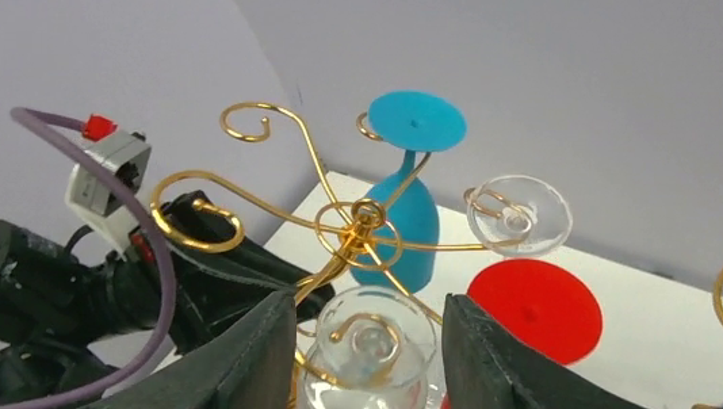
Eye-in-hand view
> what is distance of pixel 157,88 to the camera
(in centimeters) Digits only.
76.3
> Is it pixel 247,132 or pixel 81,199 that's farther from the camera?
pixel 247,132
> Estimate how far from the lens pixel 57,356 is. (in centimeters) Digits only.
39.9
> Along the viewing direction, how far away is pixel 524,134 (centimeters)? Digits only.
67.6
